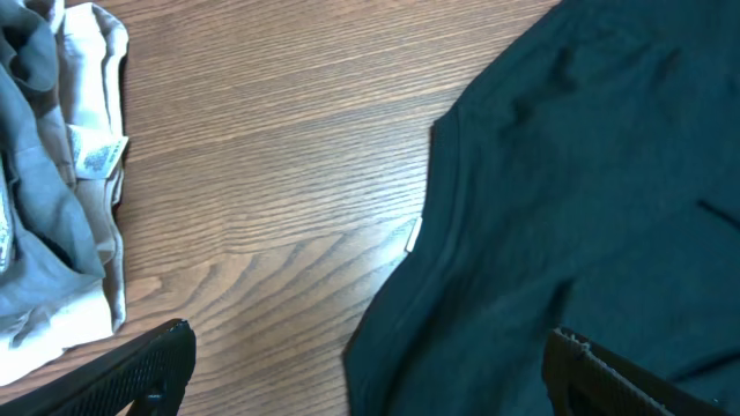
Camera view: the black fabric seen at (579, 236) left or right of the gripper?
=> I'm going with right.
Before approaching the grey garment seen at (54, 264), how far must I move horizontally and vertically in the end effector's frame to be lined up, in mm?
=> It's 158 mm left and 34 mm down.
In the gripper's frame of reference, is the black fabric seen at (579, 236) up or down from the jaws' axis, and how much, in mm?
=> You'd move 61 mm down.
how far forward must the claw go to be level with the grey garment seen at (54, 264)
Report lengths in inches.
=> 3.3 in more.
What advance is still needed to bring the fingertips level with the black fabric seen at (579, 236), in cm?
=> Roughly 15.8 cm ahead of the tips.
